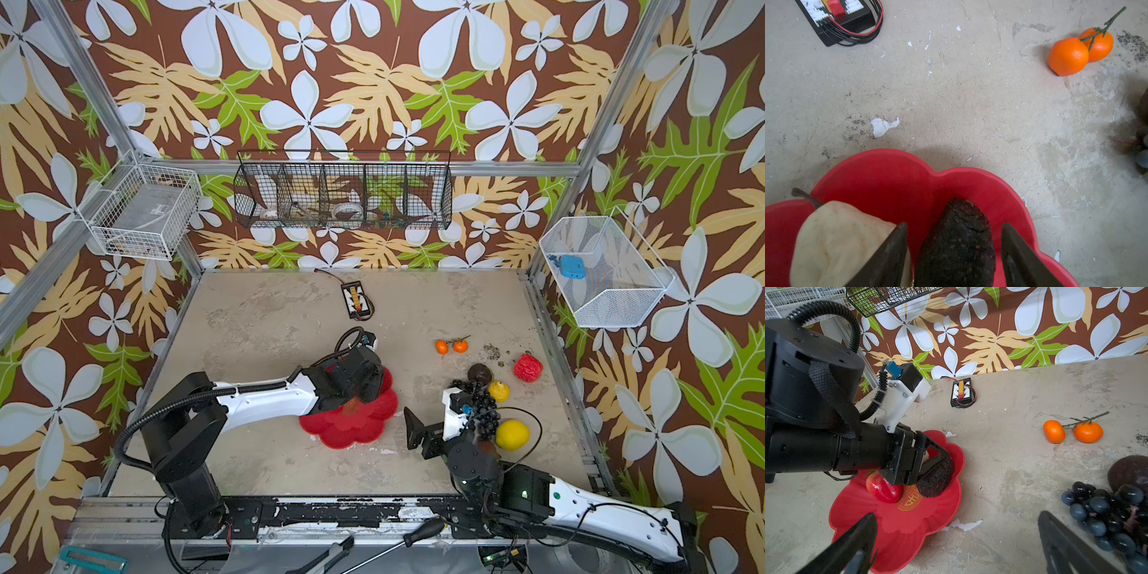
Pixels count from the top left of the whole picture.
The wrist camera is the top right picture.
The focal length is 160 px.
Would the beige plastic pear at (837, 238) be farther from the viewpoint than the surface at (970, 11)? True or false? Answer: False
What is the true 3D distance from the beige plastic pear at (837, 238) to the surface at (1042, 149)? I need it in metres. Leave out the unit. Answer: 0.200
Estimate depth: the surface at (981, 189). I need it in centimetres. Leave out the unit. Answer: 12.6
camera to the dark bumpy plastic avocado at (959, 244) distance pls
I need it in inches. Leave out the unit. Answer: 4.1
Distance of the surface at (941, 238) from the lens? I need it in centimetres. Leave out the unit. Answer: 10.7
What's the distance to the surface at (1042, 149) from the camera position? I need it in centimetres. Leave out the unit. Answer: 19.0
